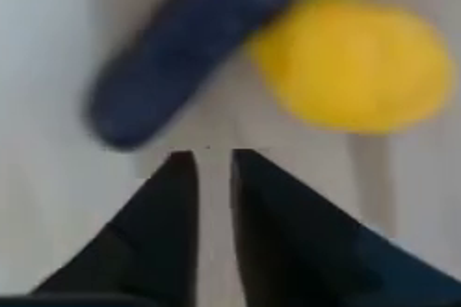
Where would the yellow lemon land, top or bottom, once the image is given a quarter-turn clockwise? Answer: bottom
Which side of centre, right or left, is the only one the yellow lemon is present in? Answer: right
